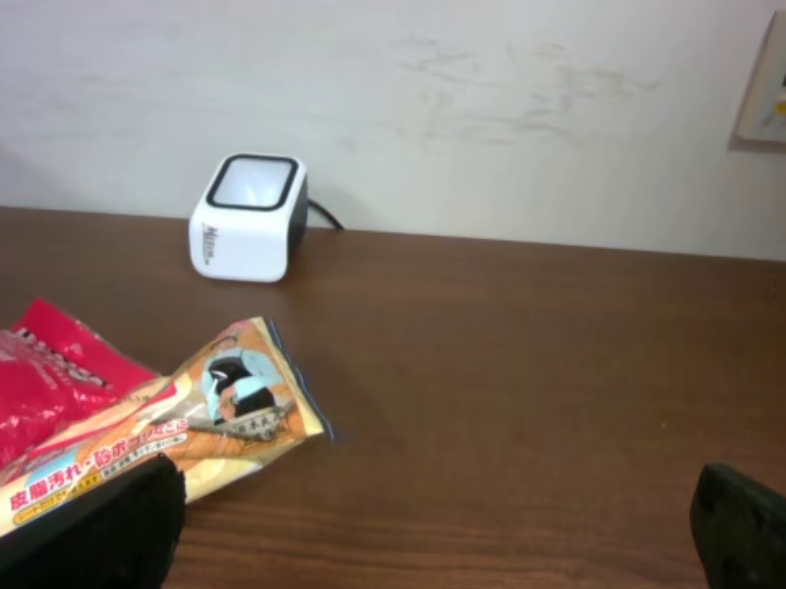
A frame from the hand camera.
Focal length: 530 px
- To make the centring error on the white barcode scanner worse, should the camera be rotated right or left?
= right
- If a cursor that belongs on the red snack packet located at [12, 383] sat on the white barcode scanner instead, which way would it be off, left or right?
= right
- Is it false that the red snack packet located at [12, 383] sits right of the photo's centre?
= yes
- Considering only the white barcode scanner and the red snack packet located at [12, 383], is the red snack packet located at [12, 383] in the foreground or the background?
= the foreground
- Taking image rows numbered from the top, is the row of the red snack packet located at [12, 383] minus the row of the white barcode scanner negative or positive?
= positive
